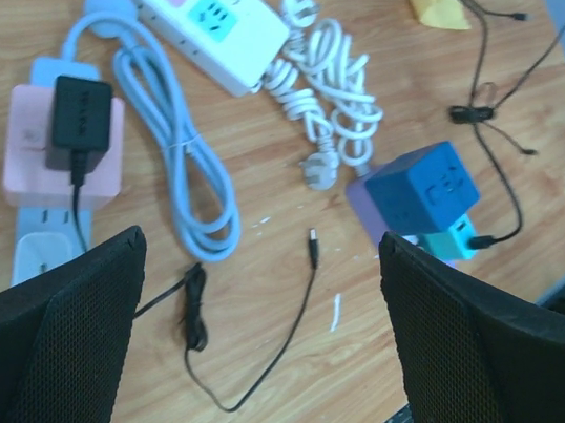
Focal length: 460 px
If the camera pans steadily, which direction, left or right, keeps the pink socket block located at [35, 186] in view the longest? Left.
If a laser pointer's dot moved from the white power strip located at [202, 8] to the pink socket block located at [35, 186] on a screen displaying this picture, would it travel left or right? Left.
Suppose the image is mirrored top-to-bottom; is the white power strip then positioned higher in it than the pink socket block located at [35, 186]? No.
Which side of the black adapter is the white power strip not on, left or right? Left.
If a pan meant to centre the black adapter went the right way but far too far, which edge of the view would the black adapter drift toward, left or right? Right.
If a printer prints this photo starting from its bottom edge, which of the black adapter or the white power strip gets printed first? The black adapter.
